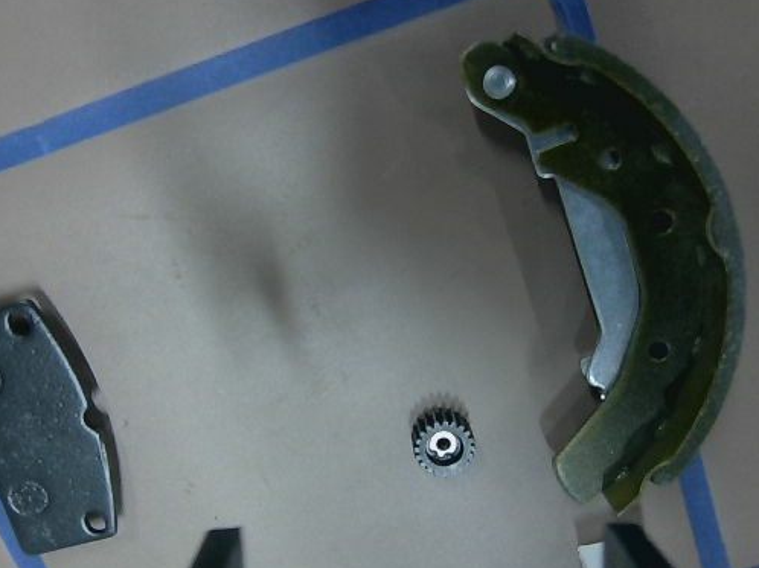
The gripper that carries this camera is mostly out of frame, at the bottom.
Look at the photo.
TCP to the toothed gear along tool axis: 9.1 cm
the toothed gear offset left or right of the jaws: 1.5 cm to the right
